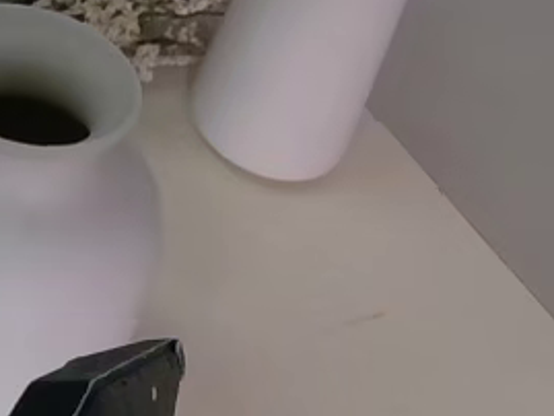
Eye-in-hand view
Is the surface at (398,196) farther from the camera than the surface at (324,305), or is it the other way around? Answer in a sentence.

Of the pair the surface at (398,196) and the surface at (324,305), the one farther out is the surface at (398,196).

Report the depth value at the surface at (524,244). Answer in a sentence.

Relative to the camera, the surface at (524,244) sits at a depth of 47.9 centimetres.

Work out how far the surface at (114,198) is from the camera's viewpoint. Answer in a sentence.

Seen from the camera, the surface at (114,198) lies at a depth of 20.1 centimetres.

What's the depth to the surface at (480,326)? Answer in a sentence.

The surface at (480,326) appears at a camera distance of 41.6 centimetres.

What's the depth to the surface at (396,200)? Answer in a sentence.

Relative to the camera, the surface at (396,200) sits at a depth of 45.6 centimetres.

What is the true 3D distance from the surface at (398,196) to the surface at (546,279)? Answer in a sentence.

The Euclidean distance from the surface at (398,196) to the surface at (546,279) measures 10.2 centimetres.

Depth of the surface at (546,279) from the viewer? Answer in a sentence.

Along the camera's viewing axis, the surface at (546,279) is 46.6 centimetres out.

